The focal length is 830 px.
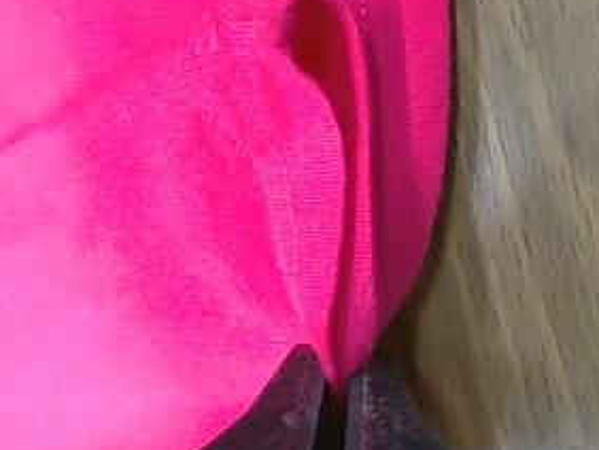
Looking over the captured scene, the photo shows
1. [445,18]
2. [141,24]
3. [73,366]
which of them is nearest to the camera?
[445,18]

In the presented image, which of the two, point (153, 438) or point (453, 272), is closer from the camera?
point (453, 272)

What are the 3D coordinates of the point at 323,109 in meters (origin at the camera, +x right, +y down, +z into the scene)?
(0.005, -0.020, 0.147)

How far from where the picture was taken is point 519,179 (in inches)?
5.80

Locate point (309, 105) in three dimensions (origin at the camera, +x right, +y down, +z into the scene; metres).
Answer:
(0.002, -0.021, 0.149)

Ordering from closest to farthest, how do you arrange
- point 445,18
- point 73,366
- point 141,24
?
point 445,18
point 141,24
point 73,366

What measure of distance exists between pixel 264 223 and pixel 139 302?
3.8 centimetres

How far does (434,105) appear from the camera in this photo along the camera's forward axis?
0.481 feet

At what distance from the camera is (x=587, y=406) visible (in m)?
0.148

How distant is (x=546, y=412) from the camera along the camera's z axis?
5.98 inches

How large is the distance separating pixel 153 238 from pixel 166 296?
0.040ft

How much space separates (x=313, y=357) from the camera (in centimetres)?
13.5

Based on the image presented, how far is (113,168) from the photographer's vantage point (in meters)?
0.177

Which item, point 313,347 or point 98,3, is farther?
point 98,3

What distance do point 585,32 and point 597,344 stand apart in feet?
0.180

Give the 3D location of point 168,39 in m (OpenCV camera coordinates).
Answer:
(-0.025, -0.037, 0.170)

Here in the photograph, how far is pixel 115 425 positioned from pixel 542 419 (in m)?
0.096

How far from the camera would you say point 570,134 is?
142 millimetres

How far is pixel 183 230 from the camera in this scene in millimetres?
171

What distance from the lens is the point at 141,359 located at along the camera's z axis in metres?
0.183

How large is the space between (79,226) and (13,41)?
0.044 metres

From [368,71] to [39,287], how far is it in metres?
0.094
